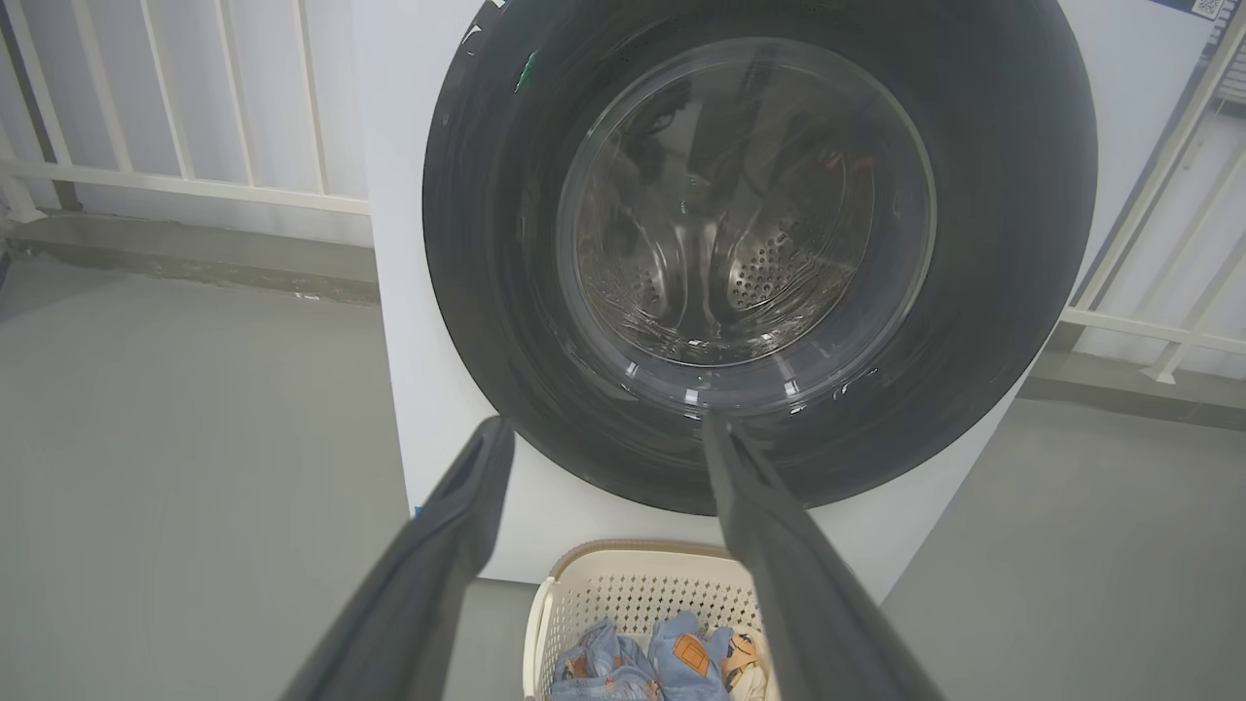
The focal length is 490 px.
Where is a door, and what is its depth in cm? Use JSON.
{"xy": [993, 293], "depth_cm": 35.1}
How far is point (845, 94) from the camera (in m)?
0.347
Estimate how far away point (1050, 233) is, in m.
0.320
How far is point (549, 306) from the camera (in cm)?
41.1
